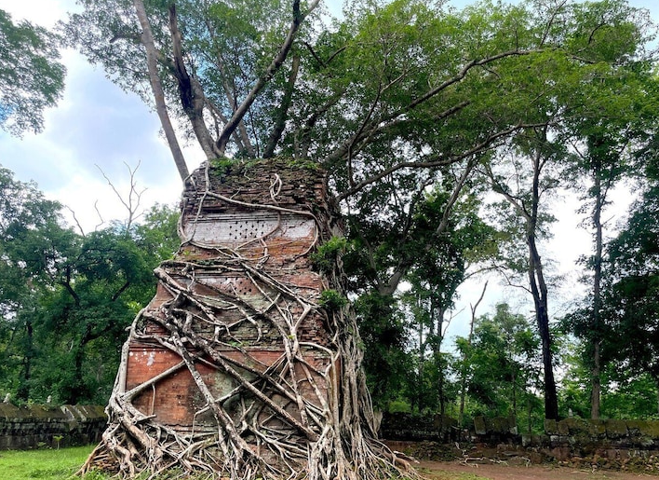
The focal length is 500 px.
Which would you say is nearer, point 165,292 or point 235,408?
point 235,408

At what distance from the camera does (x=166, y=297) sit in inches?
309

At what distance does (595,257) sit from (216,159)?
1013 centimetres

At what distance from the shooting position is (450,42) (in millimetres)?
11833

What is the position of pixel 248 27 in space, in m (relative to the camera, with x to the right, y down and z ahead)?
(-2.09, -5.50, 13.15)

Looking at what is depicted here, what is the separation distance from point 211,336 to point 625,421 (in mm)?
8145

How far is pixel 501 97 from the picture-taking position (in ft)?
37.8

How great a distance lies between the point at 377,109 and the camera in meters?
12.8

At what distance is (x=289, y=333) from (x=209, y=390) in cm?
131

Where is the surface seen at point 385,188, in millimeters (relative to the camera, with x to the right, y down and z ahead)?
(1619, -1471, 14517)

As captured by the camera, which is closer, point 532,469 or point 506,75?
point 532,469

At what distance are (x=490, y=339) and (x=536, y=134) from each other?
609cm

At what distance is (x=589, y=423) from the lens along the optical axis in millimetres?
9843

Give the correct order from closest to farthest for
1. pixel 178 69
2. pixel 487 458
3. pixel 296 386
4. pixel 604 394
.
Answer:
1. pixel 296 386
2. pixel 487 458
3. pixel 178 69
4. pixel 604 394

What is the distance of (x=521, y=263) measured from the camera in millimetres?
16922

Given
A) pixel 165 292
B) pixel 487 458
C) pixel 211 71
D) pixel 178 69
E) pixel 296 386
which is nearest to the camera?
pixel 296 386

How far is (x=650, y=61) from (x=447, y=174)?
5.75 meters

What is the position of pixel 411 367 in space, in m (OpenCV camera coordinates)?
(2.26, 3.49, 13.73)

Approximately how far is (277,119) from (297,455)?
30.8 ft

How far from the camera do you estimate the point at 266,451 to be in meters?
6.17

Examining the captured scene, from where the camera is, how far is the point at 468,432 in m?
10.8

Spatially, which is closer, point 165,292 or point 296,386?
point 296,386

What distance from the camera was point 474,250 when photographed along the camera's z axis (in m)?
17.8
